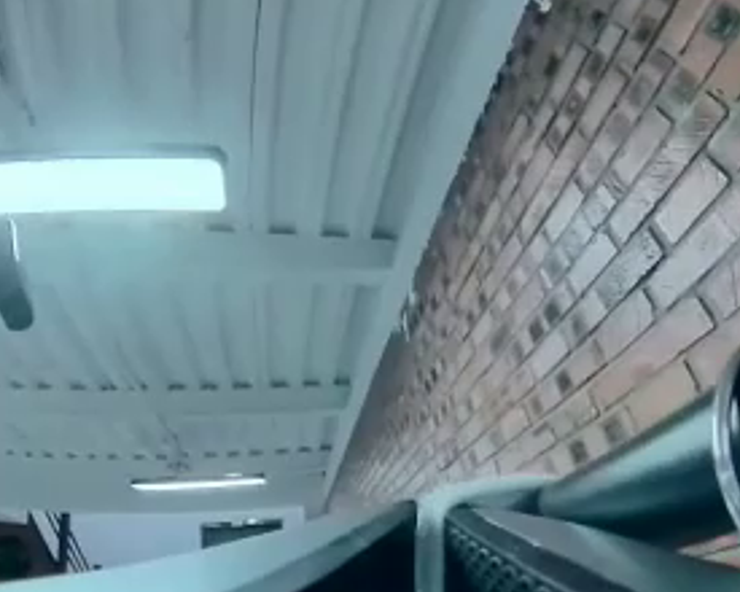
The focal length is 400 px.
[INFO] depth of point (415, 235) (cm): 142.8
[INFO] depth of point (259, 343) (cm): 249.1
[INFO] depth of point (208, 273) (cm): 167.0
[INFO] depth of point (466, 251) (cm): 104.4
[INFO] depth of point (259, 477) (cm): 335.8
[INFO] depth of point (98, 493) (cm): 372.4
